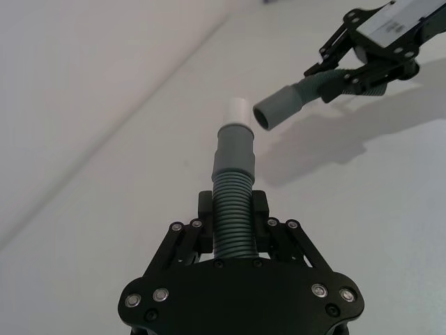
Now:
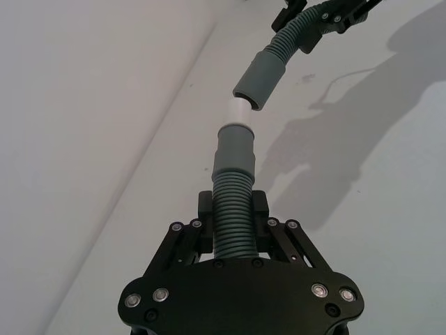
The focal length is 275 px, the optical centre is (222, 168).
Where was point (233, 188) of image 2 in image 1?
moved
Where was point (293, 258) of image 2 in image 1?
on the gripper
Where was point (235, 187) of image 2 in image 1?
moved
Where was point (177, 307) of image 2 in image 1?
on the gripper
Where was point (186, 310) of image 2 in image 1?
on the gripper
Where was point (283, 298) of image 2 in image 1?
on the gripper
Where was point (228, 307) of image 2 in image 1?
on the gripper
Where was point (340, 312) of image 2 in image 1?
on the gripper
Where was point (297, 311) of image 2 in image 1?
on the gripper
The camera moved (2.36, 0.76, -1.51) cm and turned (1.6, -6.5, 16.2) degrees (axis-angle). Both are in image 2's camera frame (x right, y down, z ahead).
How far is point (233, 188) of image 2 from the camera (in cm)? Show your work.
In image 1: it moved, so can't triangulate
Estimated depth ≈ 16.4 cm
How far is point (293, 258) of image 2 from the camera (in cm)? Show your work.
In image 1: it moves with the camera, so can't triangulate
Estimated depth ≈ 13.0 cm
